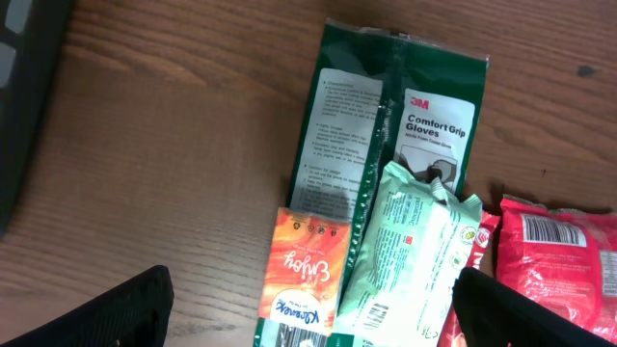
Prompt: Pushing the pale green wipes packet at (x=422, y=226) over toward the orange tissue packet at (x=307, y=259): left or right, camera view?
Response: left

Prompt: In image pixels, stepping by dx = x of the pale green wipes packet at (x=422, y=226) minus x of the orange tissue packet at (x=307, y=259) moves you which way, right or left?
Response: right

